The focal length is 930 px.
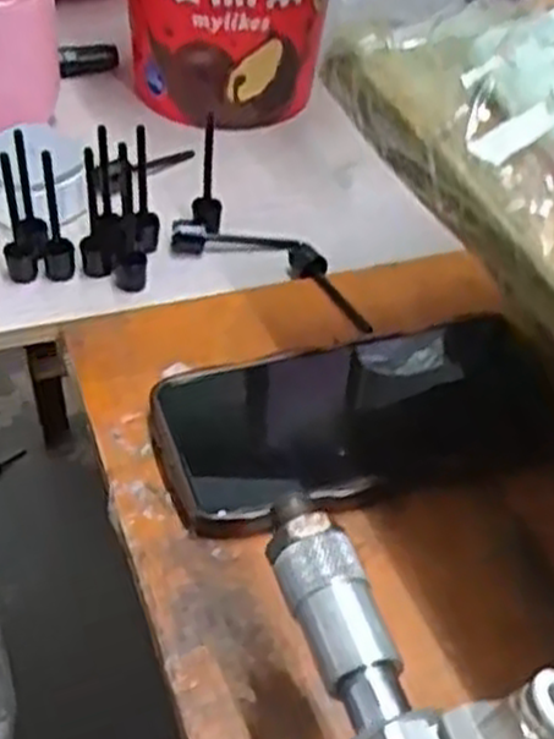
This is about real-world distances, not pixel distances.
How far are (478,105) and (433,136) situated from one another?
0.62 inches

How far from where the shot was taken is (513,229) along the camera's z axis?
0.272 meters

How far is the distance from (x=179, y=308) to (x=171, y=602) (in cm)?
15.9

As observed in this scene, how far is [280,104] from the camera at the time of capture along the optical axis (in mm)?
560

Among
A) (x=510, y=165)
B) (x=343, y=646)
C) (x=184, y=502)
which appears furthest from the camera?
(x=184, y=502)

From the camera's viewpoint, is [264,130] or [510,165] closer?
[510,165]

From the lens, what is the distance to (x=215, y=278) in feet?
1.530

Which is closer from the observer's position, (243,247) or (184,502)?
(184,502)

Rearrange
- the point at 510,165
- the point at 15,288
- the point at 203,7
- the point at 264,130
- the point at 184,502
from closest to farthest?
1. the point at 510,165
2. the point at 184,502
3. the point at 15,288
4. the point at 203,7
5. the point at 264,130

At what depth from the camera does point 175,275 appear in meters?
0.469

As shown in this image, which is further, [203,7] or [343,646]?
[203,7]

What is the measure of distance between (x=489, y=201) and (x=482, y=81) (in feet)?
0.156

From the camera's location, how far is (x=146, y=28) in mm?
538

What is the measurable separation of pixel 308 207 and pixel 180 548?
0.809 ft

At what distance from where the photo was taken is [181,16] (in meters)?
0.512

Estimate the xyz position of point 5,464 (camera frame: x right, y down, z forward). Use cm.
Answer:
(-37.6, 13.2, 127.2)

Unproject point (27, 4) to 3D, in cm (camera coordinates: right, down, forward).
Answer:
(-12.0, -17.2, 46.7)

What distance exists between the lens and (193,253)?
1.536 ft

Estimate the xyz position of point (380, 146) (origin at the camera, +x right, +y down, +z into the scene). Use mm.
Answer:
(35, -74, 328)

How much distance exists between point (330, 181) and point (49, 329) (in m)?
0.188

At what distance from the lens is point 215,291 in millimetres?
462

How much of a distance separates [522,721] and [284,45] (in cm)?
42.3

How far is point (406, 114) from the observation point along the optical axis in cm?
31.5
